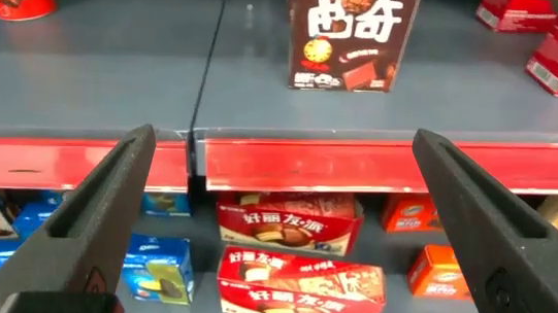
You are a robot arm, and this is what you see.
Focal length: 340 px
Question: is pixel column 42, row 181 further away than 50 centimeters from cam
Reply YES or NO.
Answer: NO.

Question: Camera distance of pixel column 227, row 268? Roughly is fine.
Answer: It's roughly 46 centimeters from the lens.

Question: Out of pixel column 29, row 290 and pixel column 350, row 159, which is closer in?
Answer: I'd say pixel column 29, row 290.

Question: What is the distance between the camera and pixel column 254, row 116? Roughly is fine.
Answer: The camera is 27 centimeters from pixel column 254, row 116.

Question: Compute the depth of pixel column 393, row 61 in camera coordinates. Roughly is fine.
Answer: About 28 centimeters.

